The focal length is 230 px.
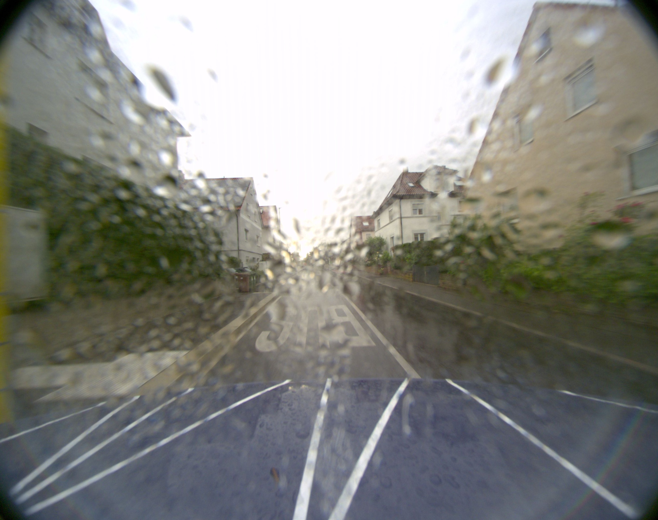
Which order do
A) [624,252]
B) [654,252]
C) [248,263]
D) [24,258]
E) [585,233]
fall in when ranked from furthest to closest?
[248,263] > [585,233] > [624,252] > [654,252] > [24,258]

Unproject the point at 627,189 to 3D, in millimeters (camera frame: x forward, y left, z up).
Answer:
(5904, -7595, 1863)

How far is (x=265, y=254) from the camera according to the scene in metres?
31.1

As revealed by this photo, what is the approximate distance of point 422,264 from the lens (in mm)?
14621

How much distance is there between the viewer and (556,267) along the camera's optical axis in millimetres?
5871

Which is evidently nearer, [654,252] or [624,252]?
[654,252]

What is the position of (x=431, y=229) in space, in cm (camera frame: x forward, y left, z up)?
(2220, -972, 318)

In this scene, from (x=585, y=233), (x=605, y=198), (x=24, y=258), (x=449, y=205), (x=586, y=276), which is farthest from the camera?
(x=449, y=205)

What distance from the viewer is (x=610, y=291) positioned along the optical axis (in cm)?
454

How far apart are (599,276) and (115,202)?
10.1 m

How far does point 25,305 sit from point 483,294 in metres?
10.2

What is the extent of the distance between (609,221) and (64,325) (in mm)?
12324

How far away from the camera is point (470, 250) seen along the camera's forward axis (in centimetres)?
886

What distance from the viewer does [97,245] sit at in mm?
4311

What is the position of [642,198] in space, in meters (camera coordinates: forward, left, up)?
(5.66, -7.64, 1.56)

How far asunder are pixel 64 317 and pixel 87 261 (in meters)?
1.00

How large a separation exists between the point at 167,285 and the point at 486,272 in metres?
10.5

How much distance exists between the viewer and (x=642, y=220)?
5510 mm

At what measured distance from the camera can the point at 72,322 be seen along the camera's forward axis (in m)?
4.06

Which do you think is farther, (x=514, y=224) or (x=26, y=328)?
(x=514, y=224)

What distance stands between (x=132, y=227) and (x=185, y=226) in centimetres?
221

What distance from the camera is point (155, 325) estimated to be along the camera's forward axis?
5.94m

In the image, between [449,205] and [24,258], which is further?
[449,205]
